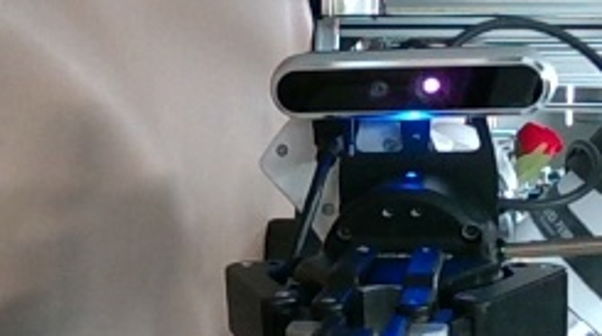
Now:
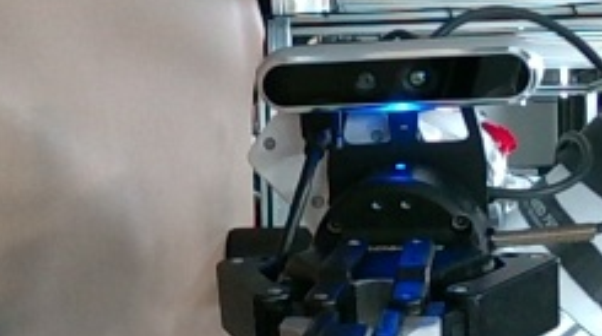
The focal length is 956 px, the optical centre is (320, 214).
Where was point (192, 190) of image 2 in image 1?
[236, 174]
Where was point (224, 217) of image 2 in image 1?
[266, 203]
